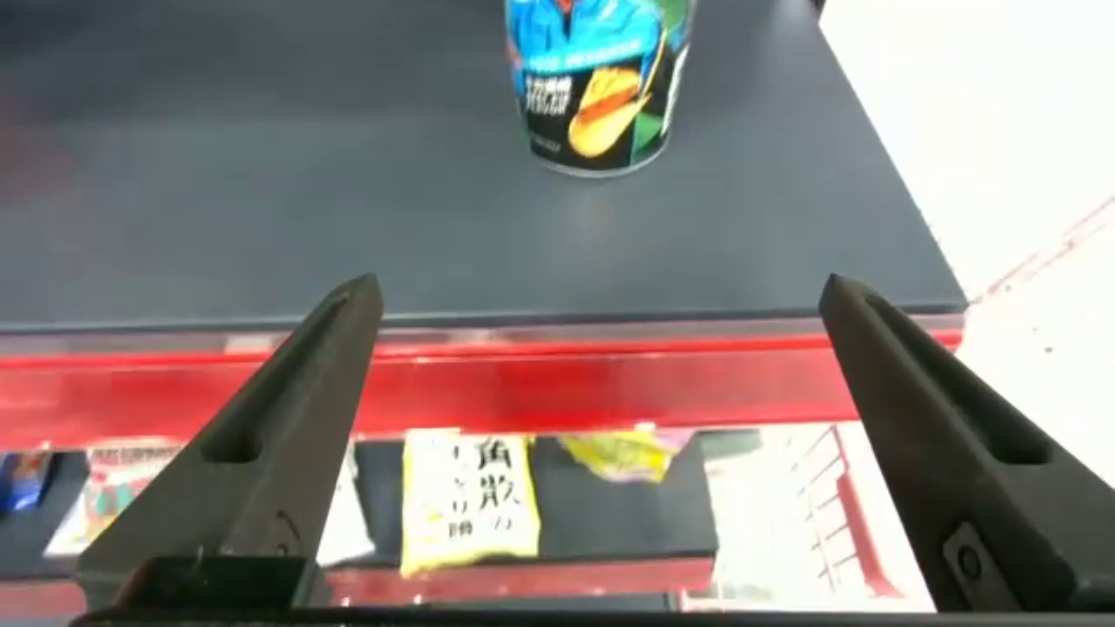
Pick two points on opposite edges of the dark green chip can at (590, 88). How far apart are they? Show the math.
True span ≈ 6.4 cm
Edges: (516, 88), (676, 88)
Apparent span = 676 − 516 = 160 px
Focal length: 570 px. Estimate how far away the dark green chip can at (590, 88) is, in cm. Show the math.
Distance from the camera = focal length × true span ÷ apparent span = 570 × 6.4 ÷ 160 = 22.8 cm
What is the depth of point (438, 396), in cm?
22.4
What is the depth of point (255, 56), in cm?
29.6
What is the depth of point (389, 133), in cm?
26.3
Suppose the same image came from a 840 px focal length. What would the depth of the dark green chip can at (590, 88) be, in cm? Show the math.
Distance from the camera = focal length × true span ÷ apparent span = 840 × 6.4 ÷ 160 = 33.6 cm
